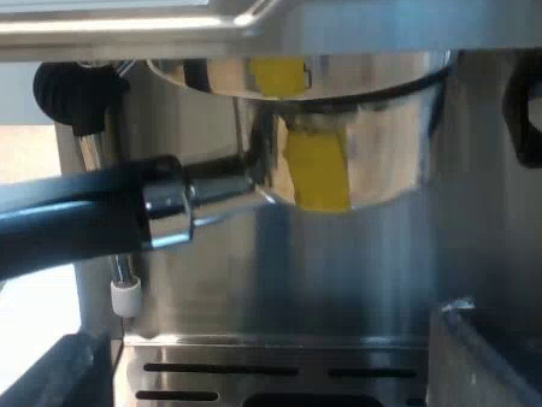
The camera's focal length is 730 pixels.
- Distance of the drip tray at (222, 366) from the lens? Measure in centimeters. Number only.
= 31.7
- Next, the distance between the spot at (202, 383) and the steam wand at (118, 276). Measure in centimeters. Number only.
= 5.7
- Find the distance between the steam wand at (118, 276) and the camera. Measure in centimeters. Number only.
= 31.0
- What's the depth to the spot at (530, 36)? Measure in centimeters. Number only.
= 14.6
